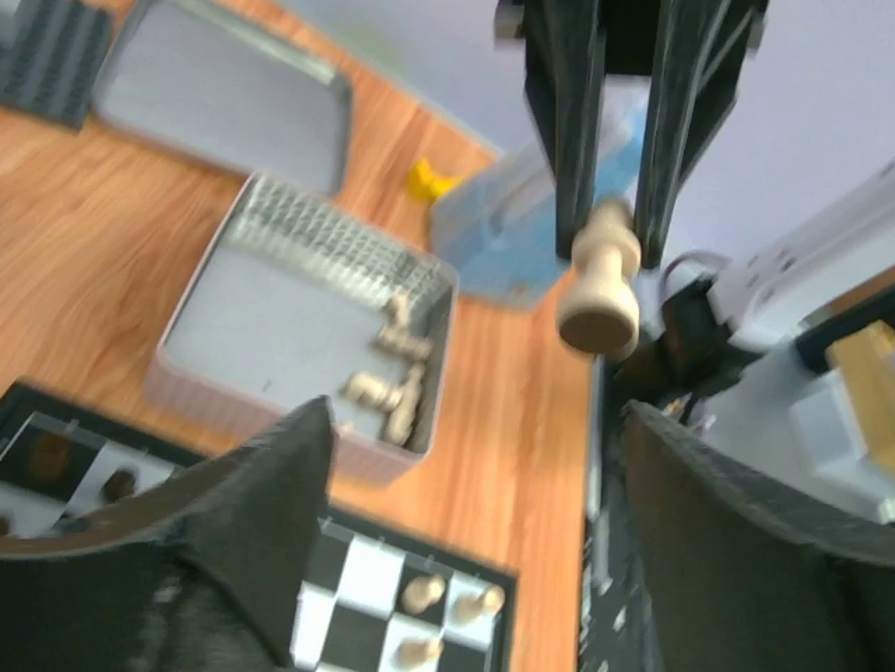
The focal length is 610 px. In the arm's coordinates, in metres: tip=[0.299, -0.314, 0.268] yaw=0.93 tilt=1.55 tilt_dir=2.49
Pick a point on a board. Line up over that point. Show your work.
Board: at (353, 629)
Going straight down, the gripper lands at: (479, 412)
Offset right in the image ~ 0.060 m (measured parallel to the ground, though from here the point appears left of the landing spot)
Offset up in the image ~ 0.000 m
Image right, in the arm's axes = (cos(yaw), sin(yaw)) = (cos(0.93), sin(0.93)) = (0.598, 0.802)
Image up, in the arm's axes = (-sin(yaw), cos(yaw)) = (-0.802, 0.598)
Move = offset right * image right + offset up * image up = 0.060 * (0.598, 0.802) + 0.000 * (-0.802, 0.598) = (0.036, 0.048) m
Target = tip + move = (0.299, -0.314) + (0.036, 0.048) = (0.335, -0.266) m
Distance to move = sqrt(0.036**2 + 0.048**2) = 0.060 m
Already lined up (within 0.02 m)? 0.060 >= 0.02, so no
